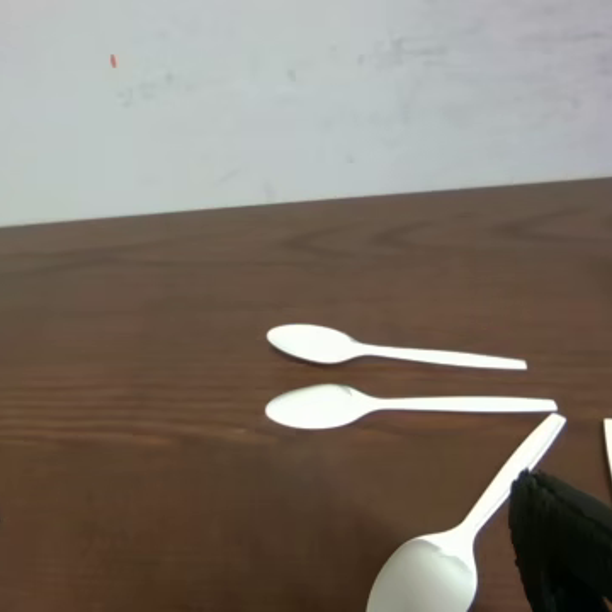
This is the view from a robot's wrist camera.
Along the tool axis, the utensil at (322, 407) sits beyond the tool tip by 20.9 cm.
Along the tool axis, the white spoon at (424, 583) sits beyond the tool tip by 9.1 cm.
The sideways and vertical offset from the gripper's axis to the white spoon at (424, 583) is 7.9 cm to the right and 14.2 cm down.
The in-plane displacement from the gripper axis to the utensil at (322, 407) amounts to 4.8 cm to the right and 13.4 cm down.
